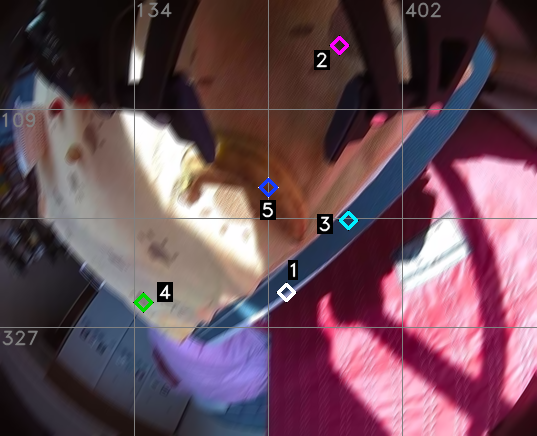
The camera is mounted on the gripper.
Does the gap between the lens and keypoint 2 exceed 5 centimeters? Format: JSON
{"value": true}
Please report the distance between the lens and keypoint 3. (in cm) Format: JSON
{"value_cm": 16.9}
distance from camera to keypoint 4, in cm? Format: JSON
{"value_cm": 40.6}
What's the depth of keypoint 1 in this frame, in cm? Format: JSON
{"value_cm": 25.2}
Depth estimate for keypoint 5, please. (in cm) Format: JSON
{"value_cm": 13.8}
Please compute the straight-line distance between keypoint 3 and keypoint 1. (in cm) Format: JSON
{"value_cm": 13.4}
